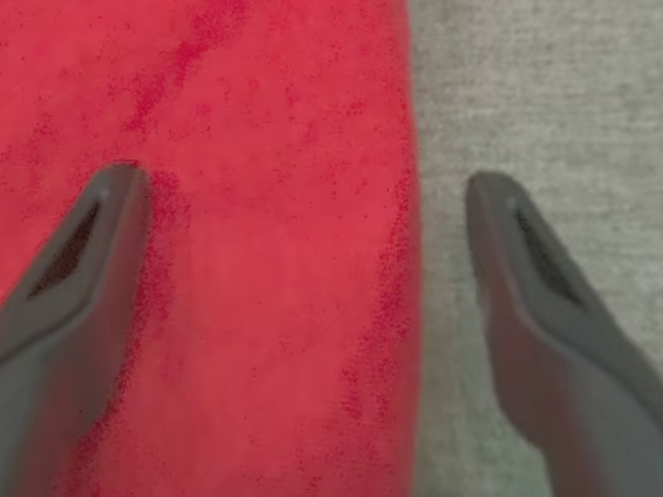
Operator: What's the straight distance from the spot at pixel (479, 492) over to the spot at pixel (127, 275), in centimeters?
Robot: The distance is about 5.3 cm.
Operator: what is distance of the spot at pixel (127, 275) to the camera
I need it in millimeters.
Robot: About 93 mm from the camera.
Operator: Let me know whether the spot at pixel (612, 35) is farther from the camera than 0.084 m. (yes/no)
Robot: yes
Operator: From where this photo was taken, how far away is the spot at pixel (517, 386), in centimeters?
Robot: Approximately 8.8 cm.
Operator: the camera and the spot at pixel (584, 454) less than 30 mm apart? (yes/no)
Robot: no
